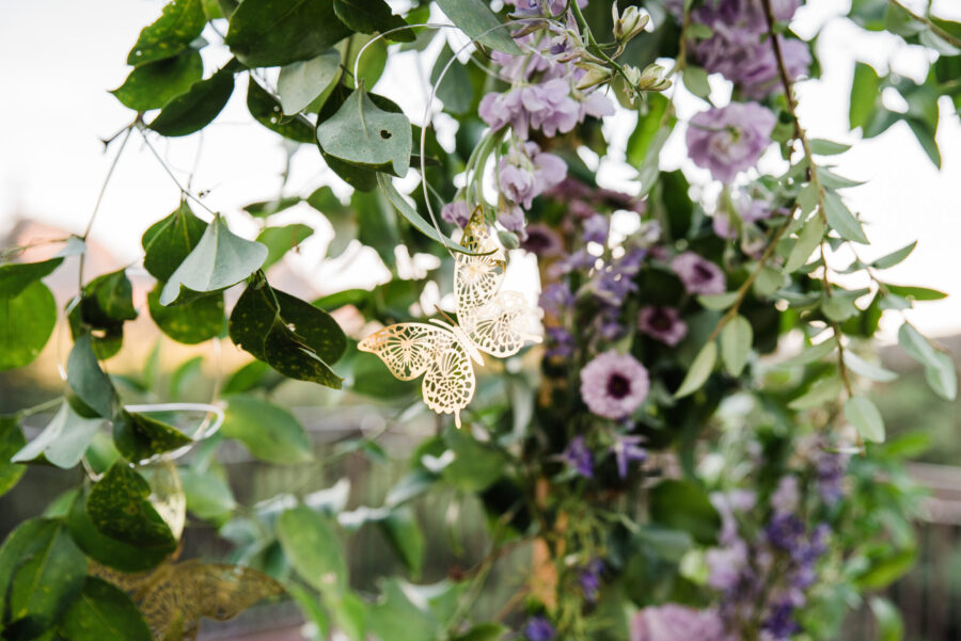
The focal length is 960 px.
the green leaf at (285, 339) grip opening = 3.6 cm.
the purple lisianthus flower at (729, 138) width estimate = 6.3 cm.
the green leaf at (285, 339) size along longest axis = 6.5 cm.
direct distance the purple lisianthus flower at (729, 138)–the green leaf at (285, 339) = 34.6 cm.
